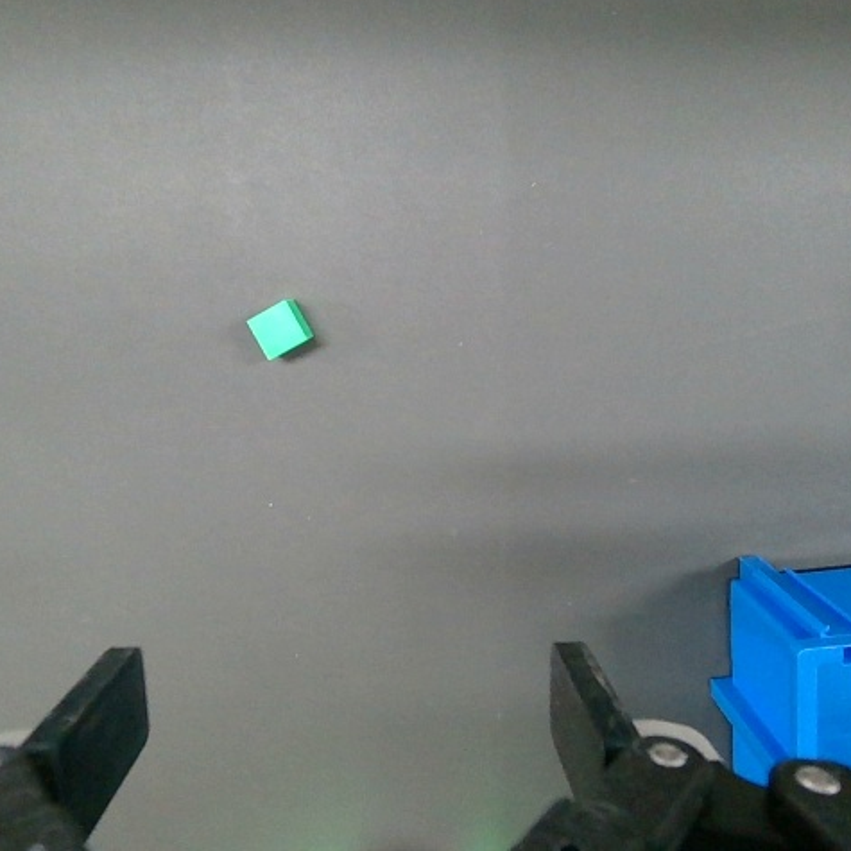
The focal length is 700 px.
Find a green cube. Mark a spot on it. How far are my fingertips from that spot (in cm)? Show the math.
Where the fingertips would meet: pixel (350, 691), depth ≈ 16.4 cm
Green cube: pixel (278, 330), depth ≈ 54.5 cm
Ahead = object depth - fingertip depth = 54.5 - 16.4 = 38.1 cm
Right of the fingertips ≈ -8.0 cm
Down from the fingertips ≈ -13.9 cm
Straight-line distance = sqrt(ahead^2 + right^2 + down^2) = sqrt(38.1^2 + (-8.0)^2 + (-13.9)^2) = 41.3 cm
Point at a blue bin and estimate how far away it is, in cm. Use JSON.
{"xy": [844, 653], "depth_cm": 46.6}
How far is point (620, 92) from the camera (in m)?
0.529
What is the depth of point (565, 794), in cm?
64.5
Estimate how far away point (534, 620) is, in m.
0.614
